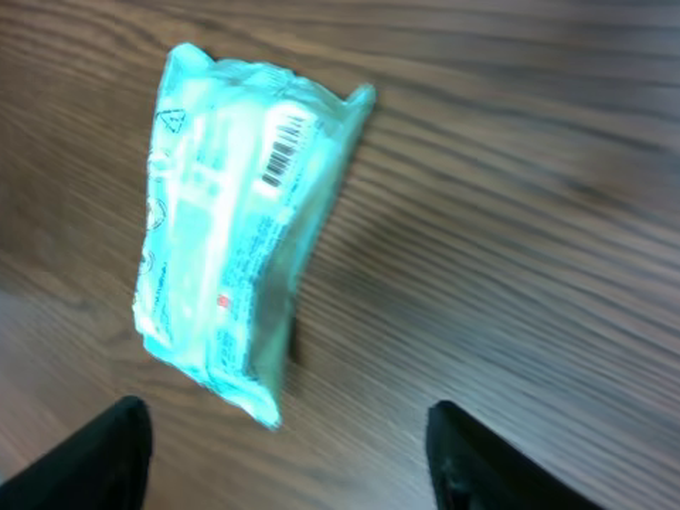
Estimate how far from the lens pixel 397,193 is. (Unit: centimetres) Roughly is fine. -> 16 centimeters.
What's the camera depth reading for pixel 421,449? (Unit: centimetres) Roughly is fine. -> 18 centimeters.
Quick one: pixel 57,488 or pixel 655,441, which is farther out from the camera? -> Pixel 655,441.
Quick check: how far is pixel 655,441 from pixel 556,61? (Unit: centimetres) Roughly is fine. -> 11 centimeters.
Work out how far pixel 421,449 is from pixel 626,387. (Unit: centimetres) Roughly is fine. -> 7 centimeters.
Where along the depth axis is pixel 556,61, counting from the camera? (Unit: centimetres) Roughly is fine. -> 13 centimeters.
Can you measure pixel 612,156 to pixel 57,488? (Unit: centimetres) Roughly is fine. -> 14 centimeters.
